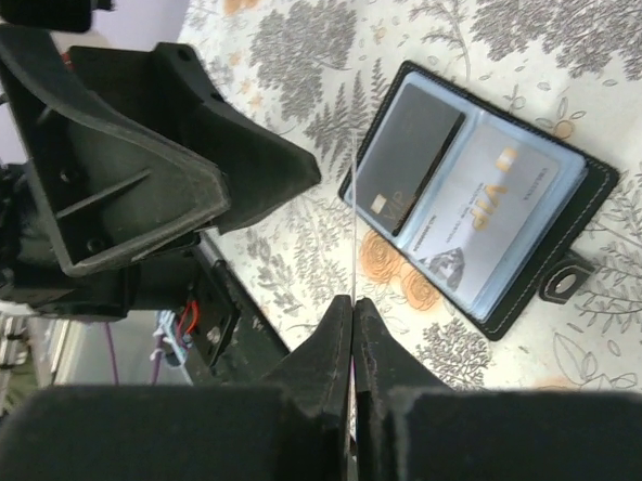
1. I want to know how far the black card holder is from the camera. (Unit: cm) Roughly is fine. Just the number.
23
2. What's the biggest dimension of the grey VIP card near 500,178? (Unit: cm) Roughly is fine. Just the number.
9
